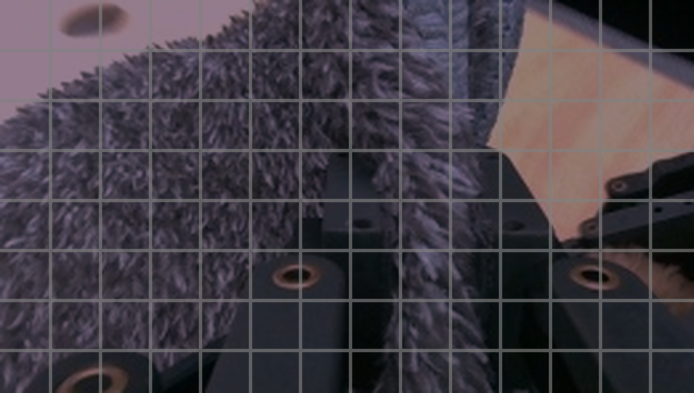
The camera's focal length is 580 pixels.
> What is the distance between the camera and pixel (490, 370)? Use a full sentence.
Relative to the camera, pixel (490, 370) sits at a depth of 8.4 centimetres.
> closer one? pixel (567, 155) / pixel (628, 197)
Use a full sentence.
Between pixel (567, 155) and pixel (628, 197), the one that comes first in depth is pixel (628, 197).
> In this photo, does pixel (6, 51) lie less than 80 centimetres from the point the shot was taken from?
Yes.
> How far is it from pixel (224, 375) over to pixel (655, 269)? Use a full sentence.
distance from pixel (224, 375) to pixel (655, 269) is roughly 21.4 centimetres
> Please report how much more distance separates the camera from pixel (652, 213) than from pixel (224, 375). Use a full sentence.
Pixel (652, 213) is more remote from the camera than pixel (224, 375) by 15.8 centimetres.
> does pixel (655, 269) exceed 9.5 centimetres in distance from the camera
Yes.
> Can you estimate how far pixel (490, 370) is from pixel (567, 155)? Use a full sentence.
As the crow flies, pixel (567, 155) to pixel (490, 370) is 27.3 centimetres.
